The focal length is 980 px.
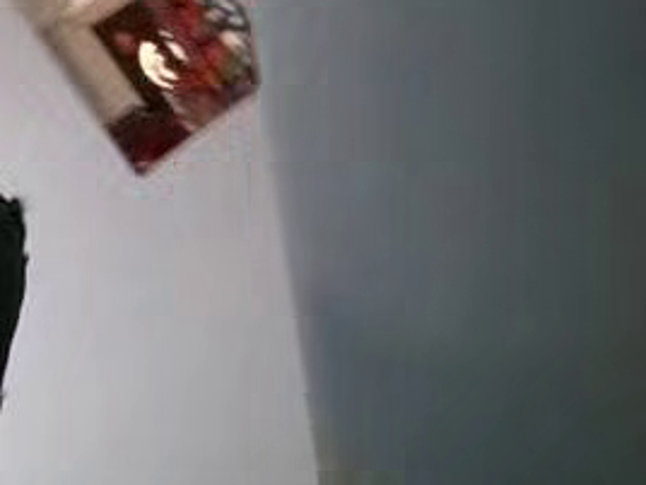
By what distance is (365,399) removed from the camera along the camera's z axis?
6.5 centimetres

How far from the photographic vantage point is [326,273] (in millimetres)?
62

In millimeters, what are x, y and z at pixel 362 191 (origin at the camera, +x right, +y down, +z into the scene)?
(2, -3, 56)

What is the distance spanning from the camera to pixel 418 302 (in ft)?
0.189

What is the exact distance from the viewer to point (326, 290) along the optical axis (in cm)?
6.3

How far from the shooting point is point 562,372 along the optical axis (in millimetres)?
56

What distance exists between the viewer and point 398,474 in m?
0.066

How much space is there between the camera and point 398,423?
0.208 feet

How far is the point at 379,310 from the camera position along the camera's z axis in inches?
2.34

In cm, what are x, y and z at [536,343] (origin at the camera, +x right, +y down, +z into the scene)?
(1.2, 0.5, 5.6)

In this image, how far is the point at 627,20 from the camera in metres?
0.043
